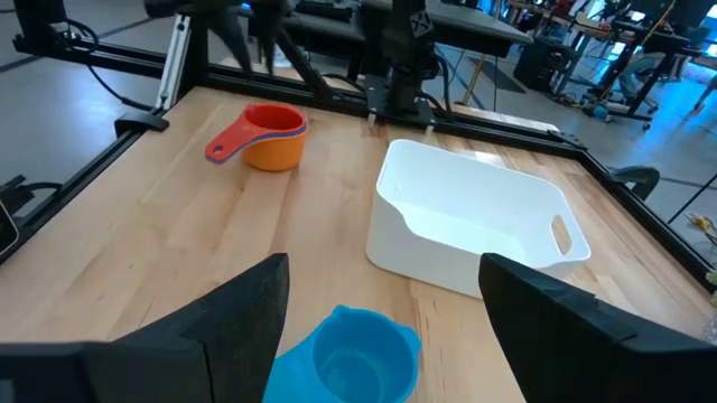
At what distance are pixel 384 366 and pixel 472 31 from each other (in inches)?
35.63

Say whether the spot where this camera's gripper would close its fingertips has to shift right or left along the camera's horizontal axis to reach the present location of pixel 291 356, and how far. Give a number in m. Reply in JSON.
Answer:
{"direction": "left", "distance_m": 0.052}

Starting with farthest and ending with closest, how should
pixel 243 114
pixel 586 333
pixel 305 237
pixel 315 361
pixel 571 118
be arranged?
pixel 571 118 → pixel 243 114 → pixel 305 237 → pixel 315 361 → pixel 586 333

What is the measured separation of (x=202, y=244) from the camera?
33.6 cm

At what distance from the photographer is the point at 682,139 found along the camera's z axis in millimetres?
3781

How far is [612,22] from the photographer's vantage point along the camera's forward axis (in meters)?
3.628

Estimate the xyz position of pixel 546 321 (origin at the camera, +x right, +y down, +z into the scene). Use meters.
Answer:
(0.040, 0.025, 0.076)

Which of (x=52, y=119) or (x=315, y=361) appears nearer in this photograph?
(x=315, y=361)

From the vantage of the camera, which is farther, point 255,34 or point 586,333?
point 255,34

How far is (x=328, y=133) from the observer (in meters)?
0.577

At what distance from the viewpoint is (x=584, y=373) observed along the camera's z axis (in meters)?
0.066

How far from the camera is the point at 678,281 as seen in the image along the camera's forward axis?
0.448 metres

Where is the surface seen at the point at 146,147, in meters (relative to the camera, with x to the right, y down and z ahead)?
(-0.261, -0.070, 0.445)

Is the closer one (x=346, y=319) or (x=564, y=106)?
(x=346, y=319)

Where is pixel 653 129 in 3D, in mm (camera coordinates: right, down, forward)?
(3200, -805, 3866)

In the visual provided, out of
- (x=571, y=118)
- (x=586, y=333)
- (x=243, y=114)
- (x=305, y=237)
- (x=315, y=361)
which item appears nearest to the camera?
(x=586, y=333)

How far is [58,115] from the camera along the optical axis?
6.286 ft

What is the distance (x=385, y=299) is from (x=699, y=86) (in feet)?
19.547

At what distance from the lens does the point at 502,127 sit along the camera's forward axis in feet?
2.371

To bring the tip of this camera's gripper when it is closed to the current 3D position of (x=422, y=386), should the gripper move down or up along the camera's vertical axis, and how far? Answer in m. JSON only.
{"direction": "down", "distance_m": 0.118}

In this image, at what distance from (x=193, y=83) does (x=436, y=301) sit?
1.753 feet

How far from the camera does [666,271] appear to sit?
0.458 metres

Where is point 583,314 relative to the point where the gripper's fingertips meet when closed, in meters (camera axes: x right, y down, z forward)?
(0.032, 0.002, -0.042)

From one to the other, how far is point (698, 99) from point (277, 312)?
608.9cm

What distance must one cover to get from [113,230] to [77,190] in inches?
2.89

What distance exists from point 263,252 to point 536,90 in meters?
4.594

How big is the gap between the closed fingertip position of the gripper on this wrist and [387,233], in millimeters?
224
